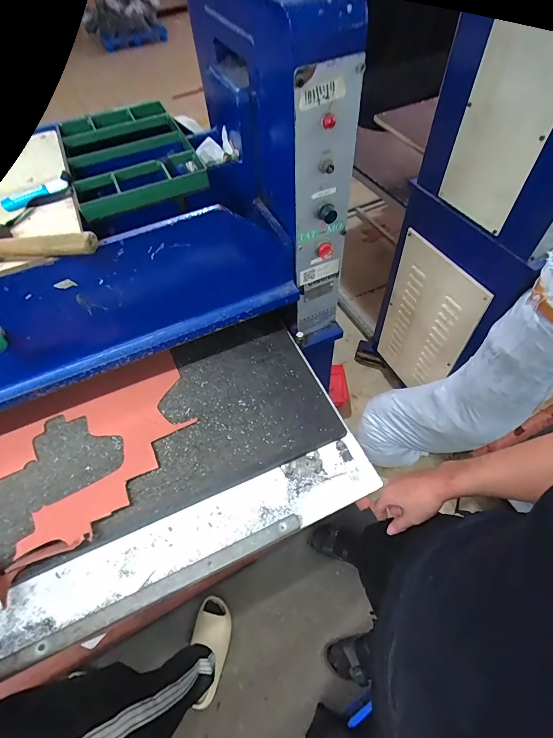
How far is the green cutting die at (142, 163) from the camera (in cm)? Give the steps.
Edge pixels: (70, 177), (190, 143)
Physical span ≈ 21.8 cm
Span in the image = sqrt((190 - 70)^2 + (177 - 143)^2) = 125 px
Focal length ≈ 360 px
Depth = focal length * physical span / span in the image = 360 * 21.8 / 125 = 62.8 cm
